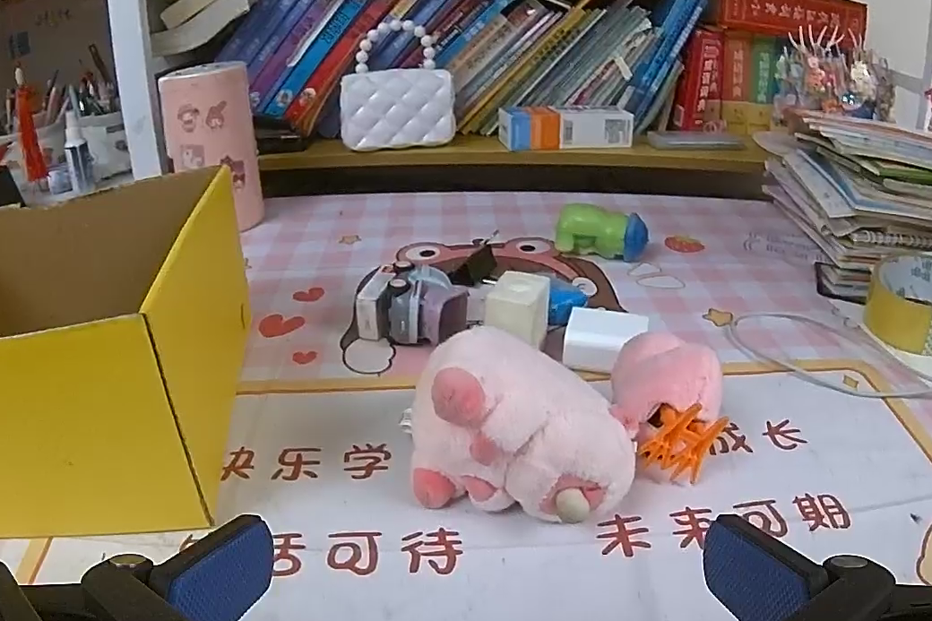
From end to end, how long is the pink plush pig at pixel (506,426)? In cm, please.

9.7 cm

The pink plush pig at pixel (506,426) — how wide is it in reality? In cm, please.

6.8 cm

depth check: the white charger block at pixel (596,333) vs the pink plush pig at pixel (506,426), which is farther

The white charger block

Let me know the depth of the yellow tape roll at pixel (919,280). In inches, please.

18.4 in

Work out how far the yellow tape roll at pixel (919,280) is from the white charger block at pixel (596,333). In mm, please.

305 mm

